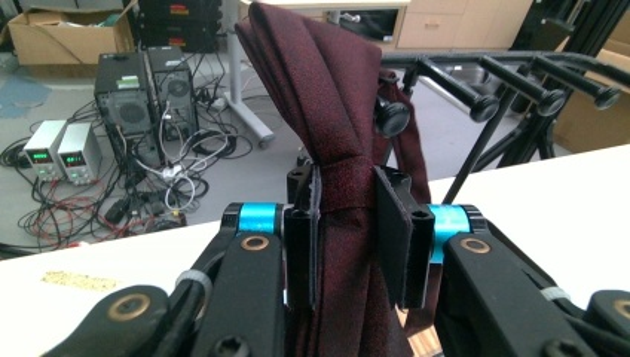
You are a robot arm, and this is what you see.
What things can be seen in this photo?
A gripper, dark red fabric, a black rack, a white table, cardboard boxes, computer towers, cables and white boxes with lit displays

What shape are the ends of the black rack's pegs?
Round, like knobs

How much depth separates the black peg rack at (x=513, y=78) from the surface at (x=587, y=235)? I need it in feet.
about 0.6 feet

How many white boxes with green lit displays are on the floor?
Two

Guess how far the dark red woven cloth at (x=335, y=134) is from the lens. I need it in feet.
about 0.4 feet

